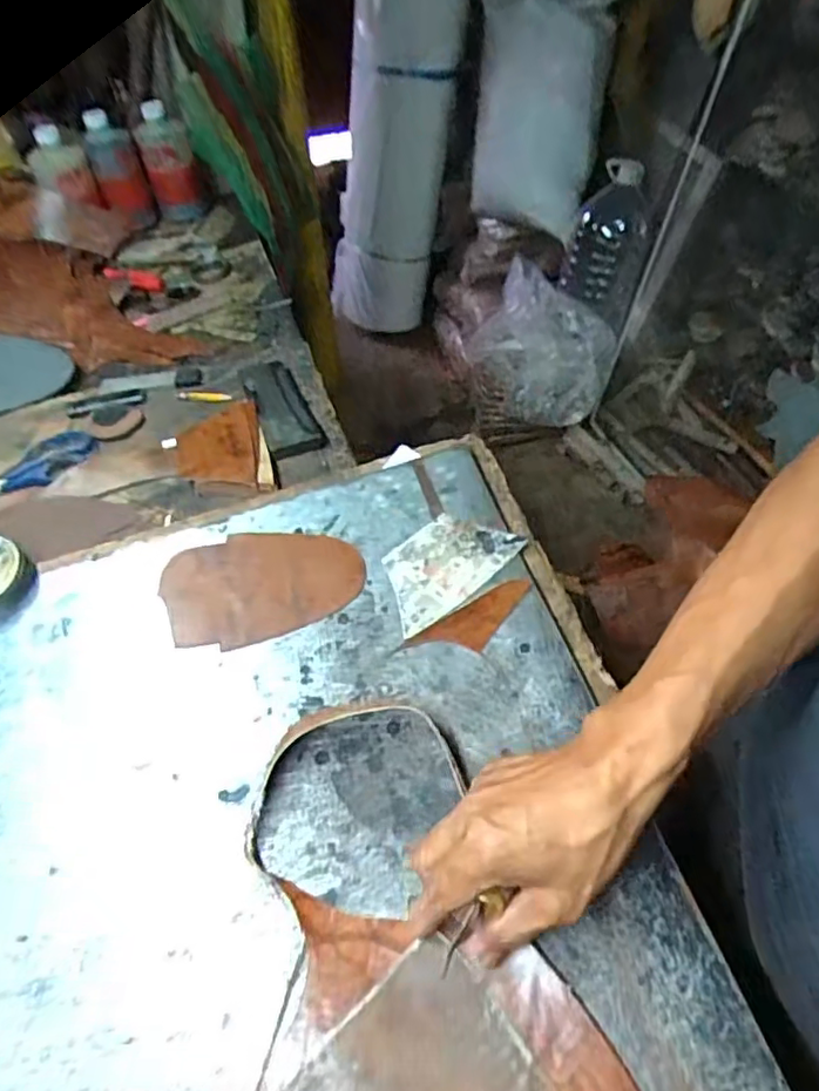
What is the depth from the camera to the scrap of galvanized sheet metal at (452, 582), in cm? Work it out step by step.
Opposite edges: (401, 632), (526, 538)
True size across the view ≈ 12.3 cm
Apparent size = √((526 - 401)² + (632 - 538)²) = 156 px
Focal length ≈ 680 px
Depth = focal length · true size / apparent size = 680 · 12.3 / 156 = 53.6 cm
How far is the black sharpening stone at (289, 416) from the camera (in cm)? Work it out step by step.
Opposite edges: (262, 363), (301, 455)
True size across the view ≈ 10.3 cm
Apparent size = √((301 - 262)² + (455 - 363)²) = 100 px
Depth = focal length · true size / apparent size = 680 · 10.3 / 100 = 70.0 cm
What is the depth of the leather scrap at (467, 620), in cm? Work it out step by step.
Opposite edges: (401, 649), (518, 579)
True size across the view ≈ 10.2 cm
Apparent size = √((518 - 401)² + (649 - 579)²) = 136 px
Depth = focal length · true size / apparent size = 680 · 10.2 / 136 = 51.0 cm
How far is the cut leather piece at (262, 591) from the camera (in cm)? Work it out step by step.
Opposite edges: (166, 614), (361, 555)
True size across the view ≈ 16.3 cm
Apparent size = √((361 - 166)² + (614 - 555)²) = 204 px
Depth = focal length · true size / apparent size = 680 · 16.3 / 204 = 54.3 cm
